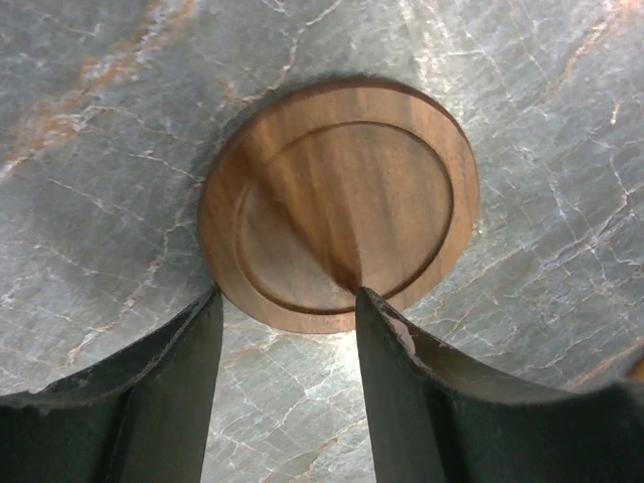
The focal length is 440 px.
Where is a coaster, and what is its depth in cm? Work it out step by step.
Pixel: (340, 198)
Opposite edges: (205, 258), (471, 151)
Size in the image = √((471 − 205)² + (258 − 151)²) = 287 px
True size ≈ 8.8 cm
Depth = focal length × true size ÷ size in the image = 440 × 8.8 ÷ 287 = 13.5 cm
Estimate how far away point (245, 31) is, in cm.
10.7
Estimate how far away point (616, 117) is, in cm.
13.9
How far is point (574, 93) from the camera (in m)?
0.132
